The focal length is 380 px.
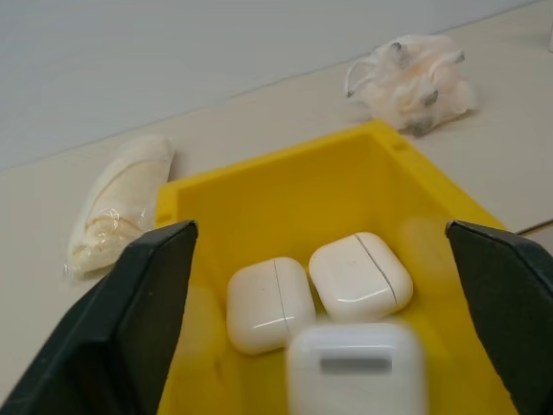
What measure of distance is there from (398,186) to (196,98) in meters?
0.37

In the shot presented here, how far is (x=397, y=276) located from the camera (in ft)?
0.58

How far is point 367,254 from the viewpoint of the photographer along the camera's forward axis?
7.56 inches

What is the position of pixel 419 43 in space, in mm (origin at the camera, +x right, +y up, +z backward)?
(117, 134, -309)

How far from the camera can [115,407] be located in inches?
2.49

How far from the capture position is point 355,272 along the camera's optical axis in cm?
18.6

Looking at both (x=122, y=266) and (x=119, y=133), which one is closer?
(x=122, y=266)

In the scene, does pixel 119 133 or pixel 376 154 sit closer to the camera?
pixel 376 154

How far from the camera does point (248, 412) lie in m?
0.16

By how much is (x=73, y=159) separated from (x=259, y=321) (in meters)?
0.39

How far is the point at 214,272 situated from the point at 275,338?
0.05m

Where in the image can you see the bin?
[296, 189]

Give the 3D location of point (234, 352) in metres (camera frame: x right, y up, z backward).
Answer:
(-0.020, -0.069, -0.178)

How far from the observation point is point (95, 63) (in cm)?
44.1

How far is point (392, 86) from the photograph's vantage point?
305 mm

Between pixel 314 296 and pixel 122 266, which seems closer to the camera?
pixel 122 266

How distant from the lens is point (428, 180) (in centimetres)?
14.5

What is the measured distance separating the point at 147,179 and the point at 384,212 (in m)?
0.20
